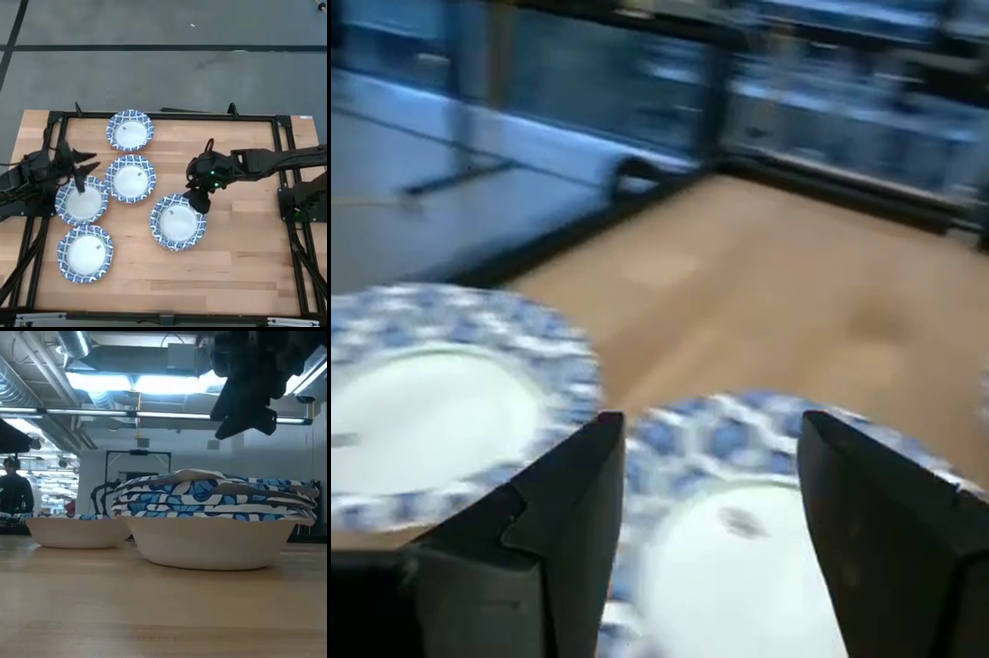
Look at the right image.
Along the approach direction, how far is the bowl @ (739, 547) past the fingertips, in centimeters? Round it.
approx. 12 centimeters

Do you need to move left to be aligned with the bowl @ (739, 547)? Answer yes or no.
no

